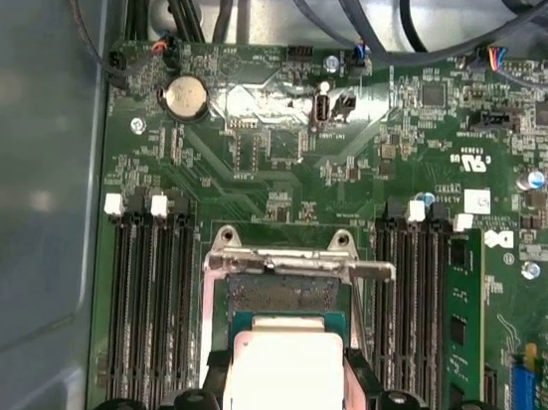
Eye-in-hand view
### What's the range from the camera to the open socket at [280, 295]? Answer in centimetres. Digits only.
17.7

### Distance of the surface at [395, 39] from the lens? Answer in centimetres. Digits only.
21.4

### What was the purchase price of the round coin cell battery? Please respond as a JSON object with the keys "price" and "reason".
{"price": null, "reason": "The purchase price cannot be determined from the photo."}

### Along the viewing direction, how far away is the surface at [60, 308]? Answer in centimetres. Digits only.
16.0

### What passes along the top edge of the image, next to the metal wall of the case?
Several dark cables run next to the metal wall of the case.

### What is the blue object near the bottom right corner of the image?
It appears to be a blue connector or slot mounted on the board.

